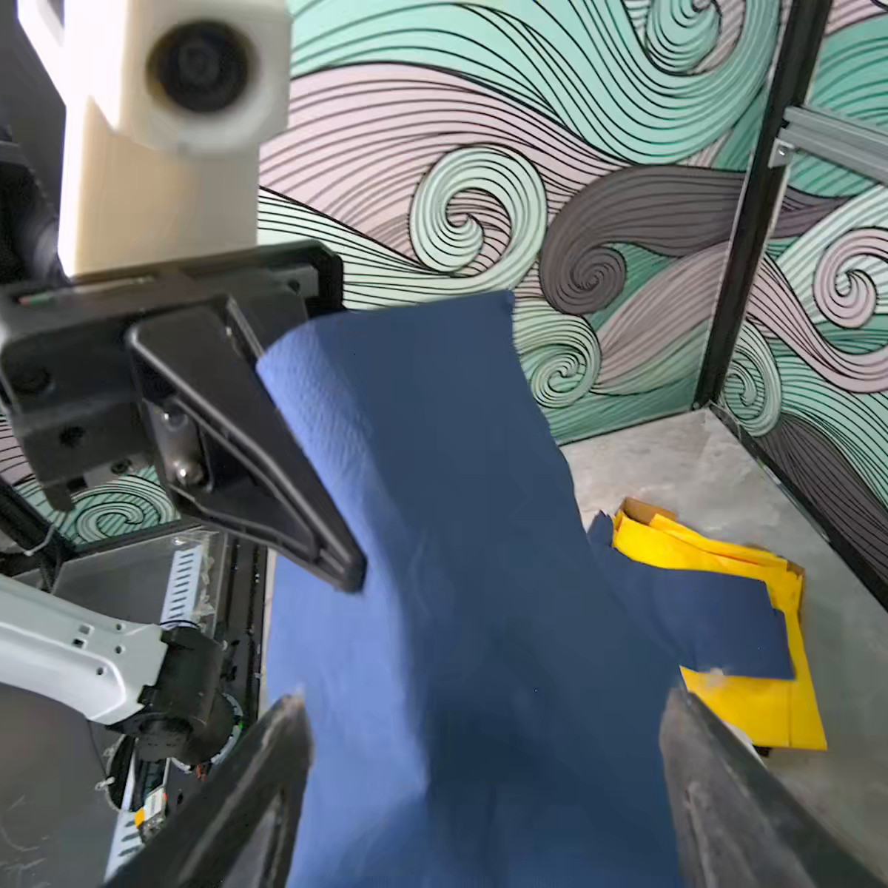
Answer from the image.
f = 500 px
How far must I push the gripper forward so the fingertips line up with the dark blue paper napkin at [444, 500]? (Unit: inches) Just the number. 1.8
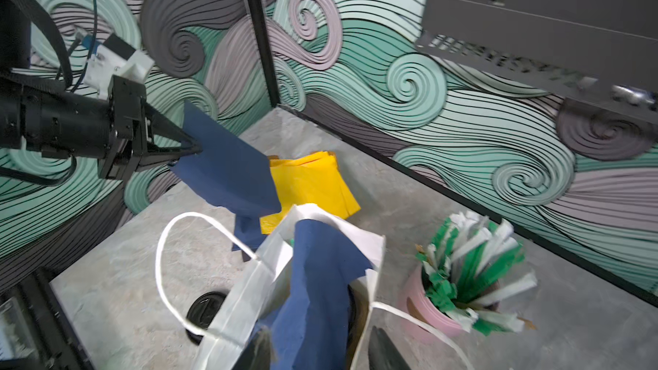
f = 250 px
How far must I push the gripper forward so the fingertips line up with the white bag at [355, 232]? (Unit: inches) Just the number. 6.4
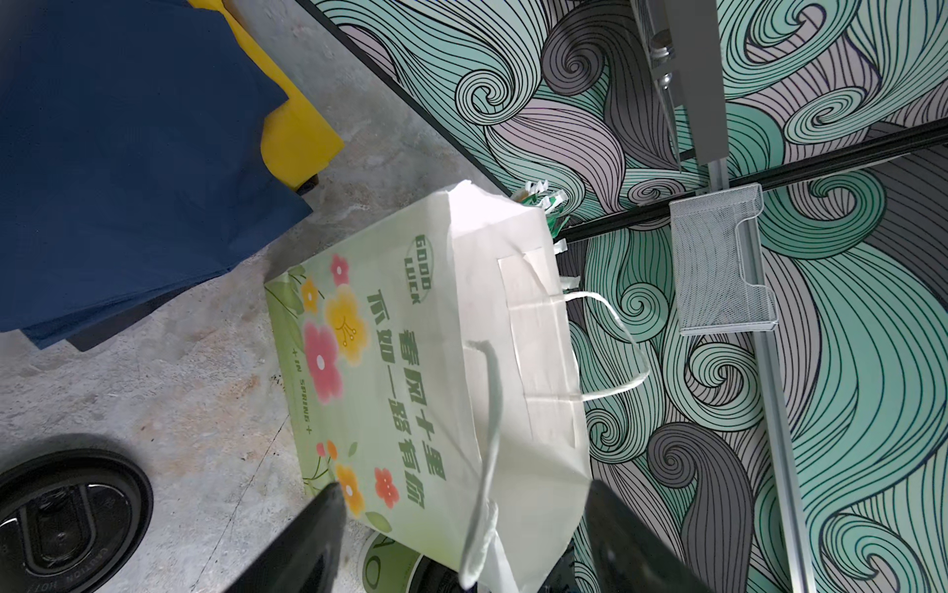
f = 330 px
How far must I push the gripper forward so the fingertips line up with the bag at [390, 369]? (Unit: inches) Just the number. 4.2
